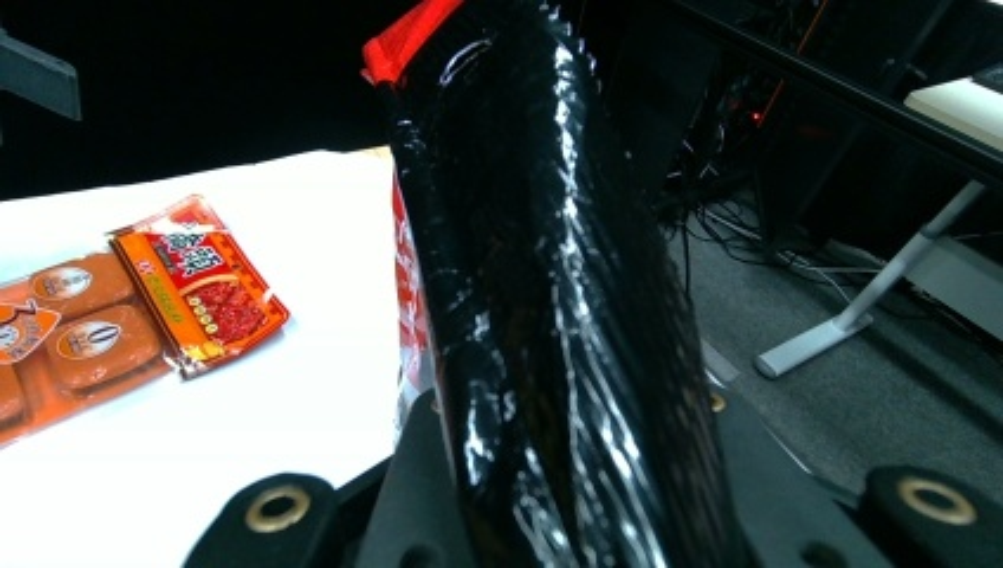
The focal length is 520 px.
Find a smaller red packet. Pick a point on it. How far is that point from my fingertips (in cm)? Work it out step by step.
Where the fingertips would meet: pixel (541, 313), depth: about 11.2 cm
Smaller red packet: pixel (218, 308), depth: about 41.7 cm
Forward = object depth - fingertip depth = 41.7 - 11.2 = 30.5 cm
Right of the fingertips: about -23.8 cm
Down from the fingertips: about 1.4 cm
Total distance = sqrt(forward^2 + right^2 + down^2) = sqrt(30.5^2 + (-23.8)^2 + 1.4^2) = 38.7 cm
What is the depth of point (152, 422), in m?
0.353
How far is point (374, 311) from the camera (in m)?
0.457
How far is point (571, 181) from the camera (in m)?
0.063
